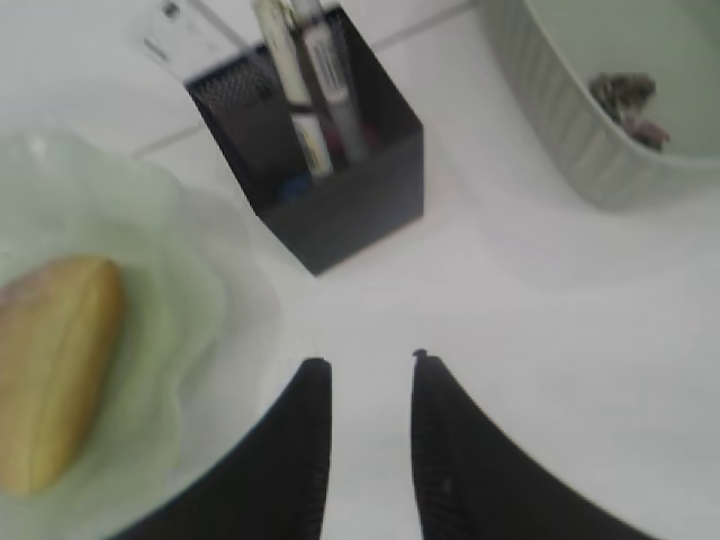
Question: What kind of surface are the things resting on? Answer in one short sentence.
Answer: They are resting on a plain white surface.

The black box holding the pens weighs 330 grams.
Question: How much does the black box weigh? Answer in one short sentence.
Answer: The black box weighs 330 grams.

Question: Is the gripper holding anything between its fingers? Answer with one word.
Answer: No

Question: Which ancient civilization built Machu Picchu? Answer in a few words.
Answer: The Inca civilization

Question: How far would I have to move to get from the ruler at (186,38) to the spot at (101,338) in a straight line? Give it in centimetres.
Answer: 15.2 centimeters

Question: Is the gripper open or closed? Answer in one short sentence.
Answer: The gripper is open, with a gap between its two fingers.

